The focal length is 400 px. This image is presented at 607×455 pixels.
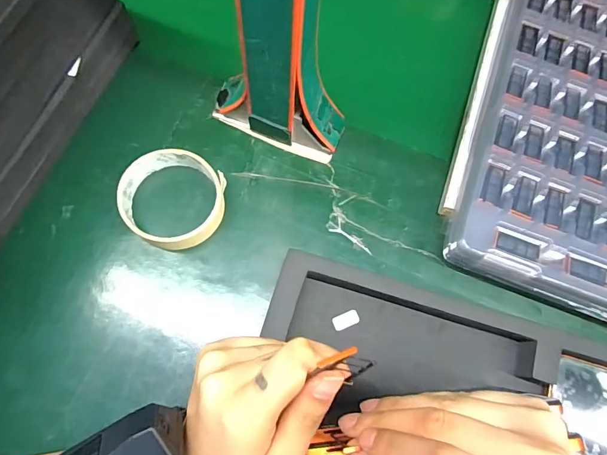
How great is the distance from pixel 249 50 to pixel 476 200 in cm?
21.2

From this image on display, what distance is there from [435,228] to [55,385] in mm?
337

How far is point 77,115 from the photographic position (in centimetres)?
37.2

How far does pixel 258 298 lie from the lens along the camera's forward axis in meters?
0.34

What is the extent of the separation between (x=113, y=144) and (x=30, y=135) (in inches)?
2.44

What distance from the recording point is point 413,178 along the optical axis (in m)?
0.38

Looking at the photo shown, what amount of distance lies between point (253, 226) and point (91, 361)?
6.56 inches

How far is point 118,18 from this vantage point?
0.38 m

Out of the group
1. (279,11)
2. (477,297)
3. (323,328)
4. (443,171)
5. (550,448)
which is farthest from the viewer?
(443,171)

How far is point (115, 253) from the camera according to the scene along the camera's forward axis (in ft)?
1.13

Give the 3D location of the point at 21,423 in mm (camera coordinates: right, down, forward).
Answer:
(-209, 147, 300)

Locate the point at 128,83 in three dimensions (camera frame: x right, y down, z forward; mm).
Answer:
(-166, -136, 396)

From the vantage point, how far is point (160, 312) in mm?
328

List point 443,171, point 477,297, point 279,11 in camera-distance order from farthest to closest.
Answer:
point 443,171, point 477,297, point 279,11

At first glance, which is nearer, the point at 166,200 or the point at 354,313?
the point at 354,313

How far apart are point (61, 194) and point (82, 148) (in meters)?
0.04

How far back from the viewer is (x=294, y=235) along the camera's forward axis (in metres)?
0.35

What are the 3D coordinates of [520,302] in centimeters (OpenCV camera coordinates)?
(19.3, 6.8, 34.5)

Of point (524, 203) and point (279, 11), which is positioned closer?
point (279, 11)

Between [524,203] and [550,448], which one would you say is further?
[524,203]

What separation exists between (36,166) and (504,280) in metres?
0.41

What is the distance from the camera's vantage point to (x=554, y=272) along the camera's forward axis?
1.015ft

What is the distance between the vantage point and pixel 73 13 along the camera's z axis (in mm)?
333
